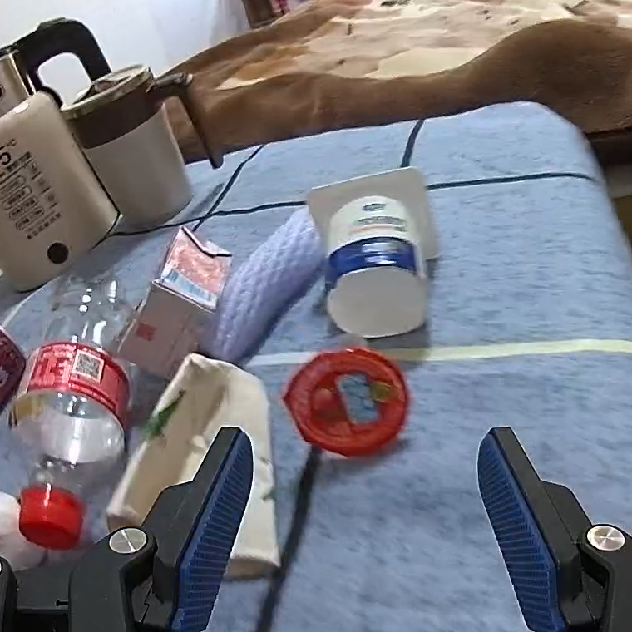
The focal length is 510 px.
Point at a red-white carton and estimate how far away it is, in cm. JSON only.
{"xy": [183, 303], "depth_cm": 22.8}
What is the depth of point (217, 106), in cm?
66.6
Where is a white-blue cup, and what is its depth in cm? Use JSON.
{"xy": [378, 270], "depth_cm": 21.6}
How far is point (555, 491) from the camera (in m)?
0.089
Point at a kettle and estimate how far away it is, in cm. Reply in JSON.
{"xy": [21, 179], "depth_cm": 36.7}
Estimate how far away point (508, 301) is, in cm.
24.2
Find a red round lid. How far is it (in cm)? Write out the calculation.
Location: (349, 399)
Edge pixels: (298, 431), (402, 373)
Span in the image = sqrt((402 - 298)**2 + (431 - 373)**2) = 119 px
Actual span ~ 4.6 cm
Depth = focal length * actual span / span in the image = 510 * 4.6 / 119 = 19.7 cm
